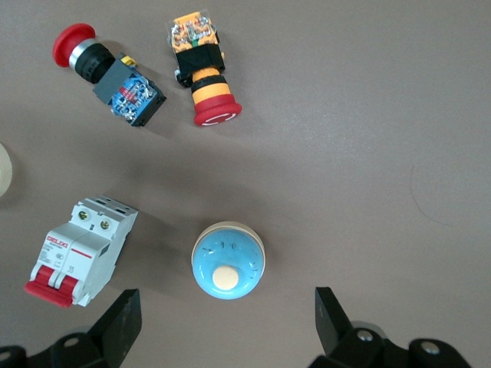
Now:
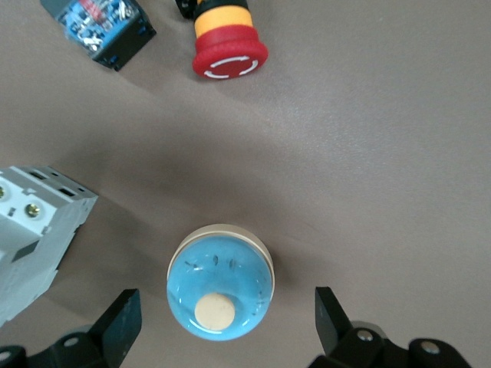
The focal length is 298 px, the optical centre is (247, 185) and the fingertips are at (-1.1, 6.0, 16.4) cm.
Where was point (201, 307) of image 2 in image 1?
[216, 275]
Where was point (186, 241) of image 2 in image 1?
[201, 235]
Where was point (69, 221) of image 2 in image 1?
[123, 230]
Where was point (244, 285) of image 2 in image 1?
[243, 259]
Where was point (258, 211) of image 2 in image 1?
[249, 210]
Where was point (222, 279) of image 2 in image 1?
[228, 256]
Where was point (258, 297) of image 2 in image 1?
[253, 266]
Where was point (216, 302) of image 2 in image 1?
[225, 271]
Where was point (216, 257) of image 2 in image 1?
[223, 242]
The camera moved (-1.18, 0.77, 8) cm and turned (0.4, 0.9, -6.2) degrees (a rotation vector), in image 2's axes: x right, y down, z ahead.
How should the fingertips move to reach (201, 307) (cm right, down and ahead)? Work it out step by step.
Match in image 1: (216, 275)
Lens distortion: small
Corrected for the turn = (216, 275) rotated by (-0.4, -0.9, 6.2) degrees = (202, 273)
Disparity in y = 273 − 307 = -34 px
Pixels from centre = 273 − 185 = 88 px
Depth = (focal length × move down − pixels from centre × move ahead) ÷ disparity = (298 × 0.77 − 88 × 8) ÷ (-34) = (229.46 − 704) ÷ (-34) = -474.54 ÷ (-34) = 14.0 cm
Right of the camera = (x − centre x) × depth ÷ focal length = (201 − 247) × 14.0 ÷ 298 = -2.2 cm
Down from the camera = (y − centre y) × depth ÷ focal length = (307 − 185) × 14.0 ÷ 298 = 5.7 cm
Offset = (right, down, depth) − fingertips = (-2.2, 5.7, 14.0) − (-1.1, 6.0, 16.4) = (-1.1, -0.3, -2.4) cm
Between the fingers? yes
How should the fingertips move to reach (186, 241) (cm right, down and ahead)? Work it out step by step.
Match in image 1: (201, 235)
Lens distortion: small
Corrected for the turn = (201, 235) rotated by (-0.4, -0.9, 6.2) degrees = (191, 232)
Disparity in y = 232 − 241 = -9 px, too small to triangulate
Depth ≈ 17.2 cm
Right of the camera = (x − centre x) × depth ÷ focal length = (186 − 247) × 17.2 ÷ 298 = -3.5 cm
Down from the camera = (y − centre y) × depth ÷ focal length = (241 − 185) × 17.2 ÷ 298 = 3.2 cm
Offset = (right, down, depth) − fingertips = (-3.5, 3.2, 17.2) − (-1.1, 6.0, 16.4) = (-2.4, -2.8, 0.8) cm
Between the fingers? no
